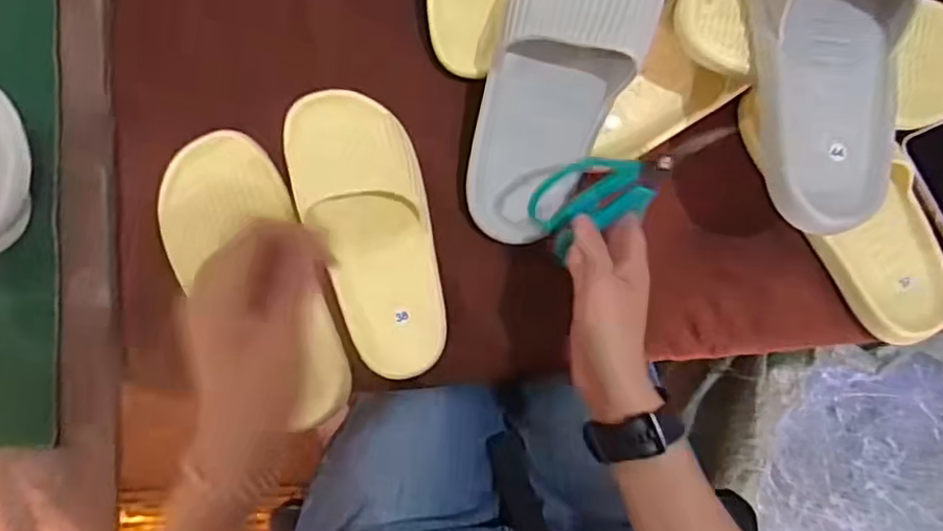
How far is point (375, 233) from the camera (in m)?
0.479
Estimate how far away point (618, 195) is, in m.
0.461
